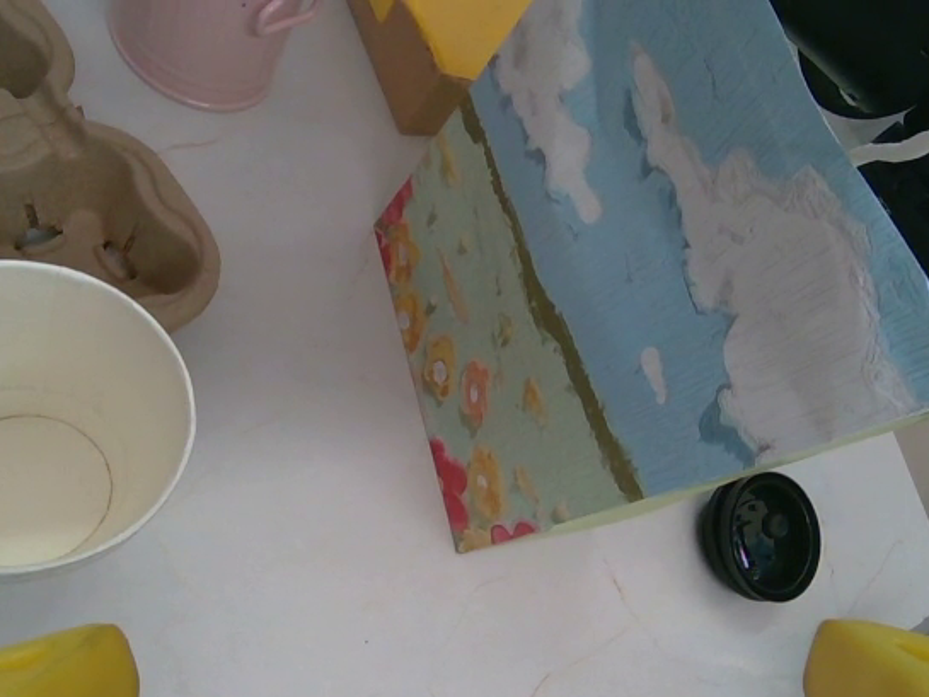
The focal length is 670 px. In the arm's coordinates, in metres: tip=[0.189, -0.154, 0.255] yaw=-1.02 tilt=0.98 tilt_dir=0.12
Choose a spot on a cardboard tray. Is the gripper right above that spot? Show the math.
Cardboard tray: pixel (14, 171)
Spot straight below the gripper: (170, 685)
Error right in the picture ≈ -0.099 m
Error up in the picture ≈ 0.194 m
Picture right, in the arm's axes = (cos(yaw), sin(yaw)) = (cos(-1.02), sin(-1.02)) = (0.523, -0.852)
Picture up, in the arm's axes = (-sin(yaw), cos(yaw)) = (0.852, 0.523)
Move = error right × picture right + error up × picture up = -0.099 × (0.523, -0.852) + 0.194 × (0.852, 0.523) = (0.114, 0.186) m
New position = tip + move = (0.189, -0.154) + (0.114, 0.186) = (0.303, 0.032) m
Distance to move = √(0.114² + 0.186²) = 0.218 m
Lined up (within 0.02 m)? 0.218 ≥ 0.02, so no
